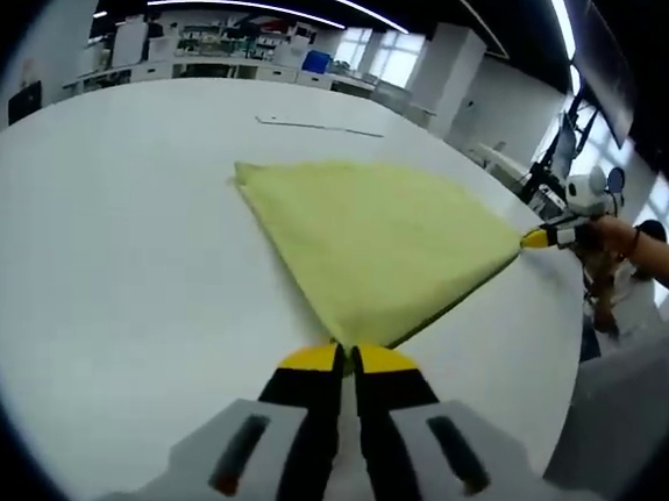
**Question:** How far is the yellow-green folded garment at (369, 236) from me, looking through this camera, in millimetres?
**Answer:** 203

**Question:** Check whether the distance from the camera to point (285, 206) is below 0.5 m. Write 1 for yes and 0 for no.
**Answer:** 1

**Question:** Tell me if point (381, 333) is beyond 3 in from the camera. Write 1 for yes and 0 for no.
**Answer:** 1

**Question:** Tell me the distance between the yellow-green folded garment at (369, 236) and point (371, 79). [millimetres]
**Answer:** 5411

